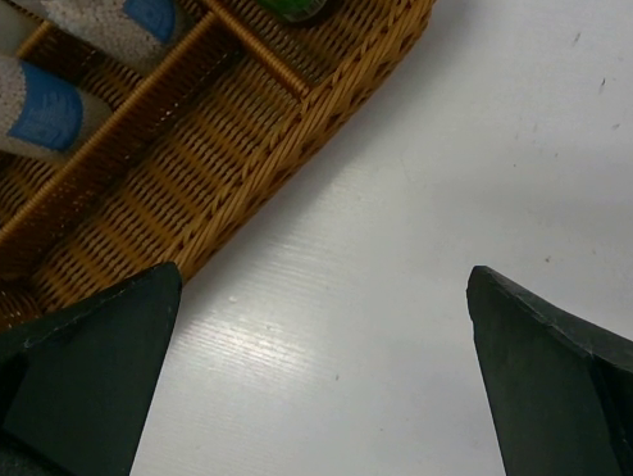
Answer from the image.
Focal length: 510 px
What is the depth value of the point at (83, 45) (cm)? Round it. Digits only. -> 37
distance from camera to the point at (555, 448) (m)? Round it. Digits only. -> 0.09
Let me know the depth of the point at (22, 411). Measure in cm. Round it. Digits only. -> 8
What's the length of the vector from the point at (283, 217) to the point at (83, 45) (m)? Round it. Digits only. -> 0.20
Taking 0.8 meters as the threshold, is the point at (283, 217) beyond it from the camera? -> no
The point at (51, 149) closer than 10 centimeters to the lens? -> no
